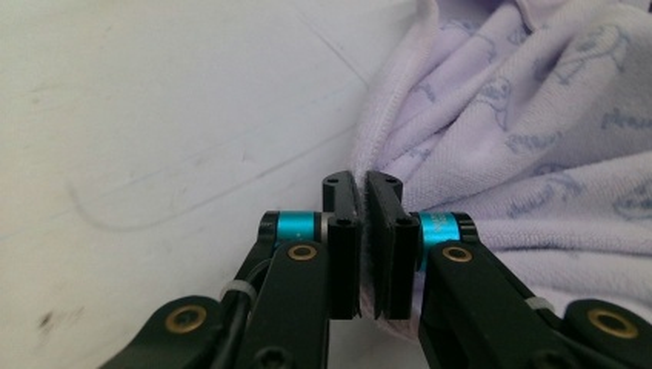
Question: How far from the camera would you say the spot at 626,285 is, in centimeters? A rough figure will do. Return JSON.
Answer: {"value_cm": 10}

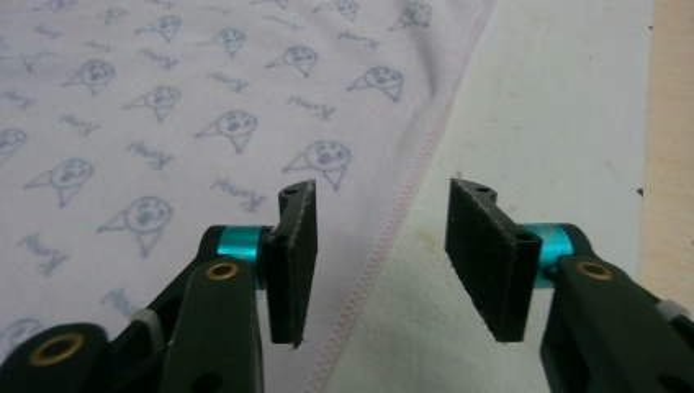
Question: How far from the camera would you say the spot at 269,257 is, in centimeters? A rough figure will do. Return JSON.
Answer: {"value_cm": 7}

